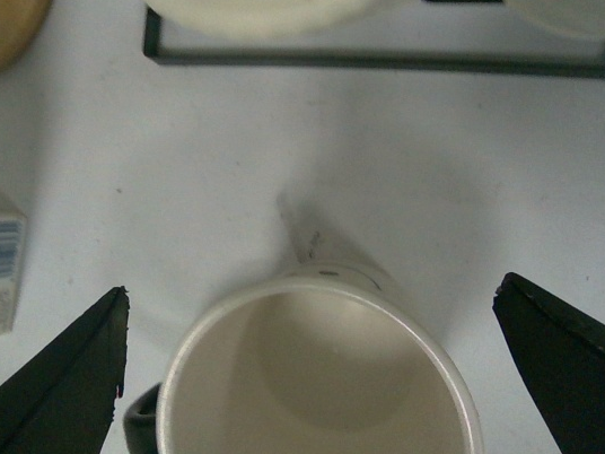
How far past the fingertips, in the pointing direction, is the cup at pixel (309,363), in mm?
68

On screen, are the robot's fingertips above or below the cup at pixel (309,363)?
above

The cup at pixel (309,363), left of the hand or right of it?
right

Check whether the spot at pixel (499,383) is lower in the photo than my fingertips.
yes

